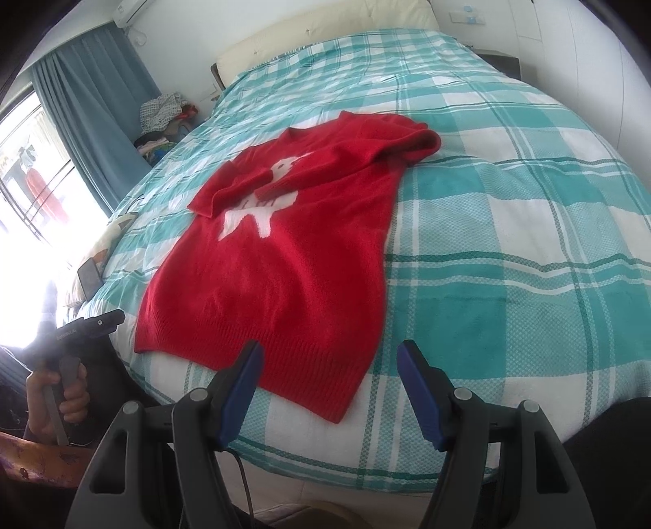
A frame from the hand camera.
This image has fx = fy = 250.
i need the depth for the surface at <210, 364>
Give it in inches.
I'd say 8.1 inches.

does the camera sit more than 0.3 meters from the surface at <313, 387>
no

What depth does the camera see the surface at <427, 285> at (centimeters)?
About 18.5 centimeters.

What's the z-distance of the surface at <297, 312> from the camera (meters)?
Looks like 0.204 meters.

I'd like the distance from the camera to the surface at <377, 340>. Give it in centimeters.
About 17.5 centimeters.

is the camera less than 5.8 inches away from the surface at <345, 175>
no

